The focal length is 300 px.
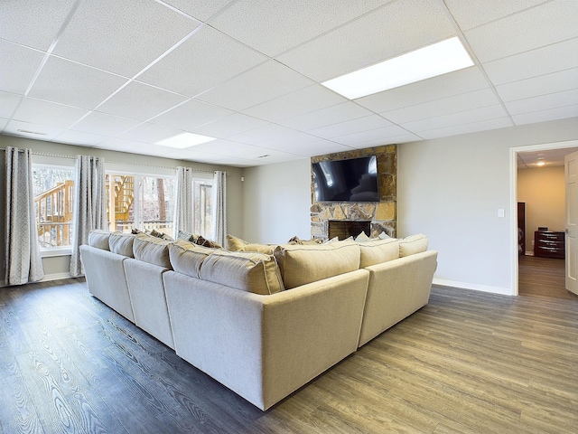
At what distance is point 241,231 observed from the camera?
8.12 m

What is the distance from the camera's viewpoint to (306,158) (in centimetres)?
657

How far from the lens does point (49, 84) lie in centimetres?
273

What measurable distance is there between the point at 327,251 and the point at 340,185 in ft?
12.3

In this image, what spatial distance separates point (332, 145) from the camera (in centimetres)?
527

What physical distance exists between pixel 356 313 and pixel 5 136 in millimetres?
5728

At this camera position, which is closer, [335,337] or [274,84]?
[335,337]

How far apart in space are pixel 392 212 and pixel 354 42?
3592 millimetres

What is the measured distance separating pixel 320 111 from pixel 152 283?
253 centimetres

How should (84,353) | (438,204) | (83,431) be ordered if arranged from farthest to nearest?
1. (438,204)
2. (84,353)
3. (83,431)

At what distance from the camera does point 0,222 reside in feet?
15.5

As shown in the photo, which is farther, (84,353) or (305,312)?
(84,353)

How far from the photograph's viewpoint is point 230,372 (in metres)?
1.86

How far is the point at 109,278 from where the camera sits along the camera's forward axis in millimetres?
3393

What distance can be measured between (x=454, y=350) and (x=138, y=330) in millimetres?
2904

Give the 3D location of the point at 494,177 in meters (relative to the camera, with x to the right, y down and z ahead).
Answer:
(2.95, -0.56, 4.34)

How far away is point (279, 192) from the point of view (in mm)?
7160

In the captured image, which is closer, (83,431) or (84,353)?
(83,431)

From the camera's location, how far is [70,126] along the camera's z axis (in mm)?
4066

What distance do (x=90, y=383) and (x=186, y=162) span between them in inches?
215

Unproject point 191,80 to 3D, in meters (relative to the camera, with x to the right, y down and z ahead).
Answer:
(-0.85, -1.19, 2.65)

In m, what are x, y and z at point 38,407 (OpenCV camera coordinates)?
(-1.52, 1.15, 1.83)

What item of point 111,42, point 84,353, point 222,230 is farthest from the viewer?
point 222,230
